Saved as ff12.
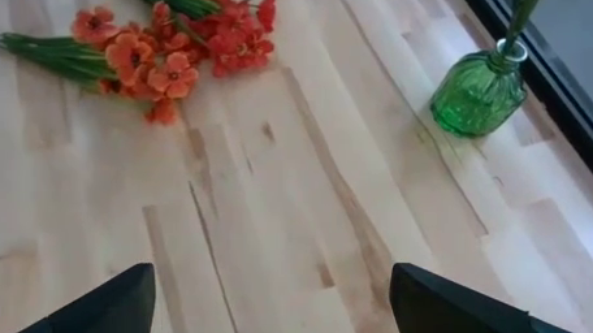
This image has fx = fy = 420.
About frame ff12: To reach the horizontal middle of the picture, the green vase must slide left.
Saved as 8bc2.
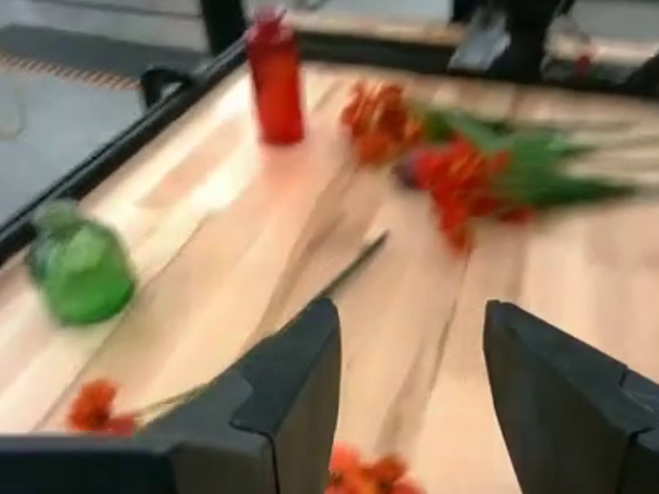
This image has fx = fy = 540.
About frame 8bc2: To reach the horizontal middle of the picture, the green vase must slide right.
